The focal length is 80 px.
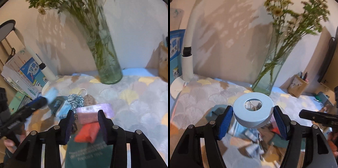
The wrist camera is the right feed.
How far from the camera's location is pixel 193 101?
0.177 meters

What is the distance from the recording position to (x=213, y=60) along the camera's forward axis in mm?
289

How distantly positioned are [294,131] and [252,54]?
312mm

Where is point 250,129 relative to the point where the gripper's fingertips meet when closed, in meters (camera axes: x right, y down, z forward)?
(-0.006, 0.073, 0.044)

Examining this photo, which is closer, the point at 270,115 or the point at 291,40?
the point at 270,115

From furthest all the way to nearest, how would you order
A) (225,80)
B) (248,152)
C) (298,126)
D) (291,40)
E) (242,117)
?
(225,80), (291,40), (248,152), (242,117), (298,126)

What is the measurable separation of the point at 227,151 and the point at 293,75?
48.6 centimetres

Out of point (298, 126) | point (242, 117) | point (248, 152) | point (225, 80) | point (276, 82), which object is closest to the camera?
point (298, 126)

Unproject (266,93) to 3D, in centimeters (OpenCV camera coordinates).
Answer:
(5.4, 4.4, 35.3)

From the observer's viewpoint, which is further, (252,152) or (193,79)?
(193,79)

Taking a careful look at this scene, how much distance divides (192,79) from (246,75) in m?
0.240

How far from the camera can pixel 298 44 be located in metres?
0.326

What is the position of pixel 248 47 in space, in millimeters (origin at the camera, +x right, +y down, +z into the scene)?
(-23, -148, 294)

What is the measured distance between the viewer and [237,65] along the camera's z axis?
1.088ft

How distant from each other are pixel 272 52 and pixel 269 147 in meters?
0.298

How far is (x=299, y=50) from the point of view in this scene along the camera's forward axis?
0.348 m

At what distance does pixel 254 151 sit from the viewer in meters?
0.129

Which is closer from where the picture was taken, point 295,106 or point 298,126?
point 298,126

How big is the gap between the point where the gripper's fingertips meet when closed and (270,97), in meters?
0.227

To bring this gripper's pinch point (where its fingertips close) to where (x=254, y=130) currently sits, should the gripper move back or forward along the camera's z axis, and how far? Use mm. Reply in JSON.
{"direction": "forward", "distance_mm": 44}

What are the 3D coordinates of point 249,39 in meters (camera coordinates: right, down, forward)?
(-0.017, -0.173, 0.278)

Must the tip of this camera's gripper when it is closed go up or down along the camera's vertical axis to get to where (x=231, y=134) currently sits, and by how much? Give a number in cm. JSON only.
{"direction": "down", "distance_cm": 8.3}

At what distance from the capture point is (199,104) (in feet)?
0.610

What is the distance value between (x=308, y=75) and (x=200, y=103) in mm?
642

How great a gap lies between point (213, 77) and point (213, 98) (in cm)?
14.3

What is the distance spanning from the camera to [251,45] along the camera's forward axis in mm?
292

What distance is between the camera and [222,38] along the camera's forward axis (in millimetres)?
248
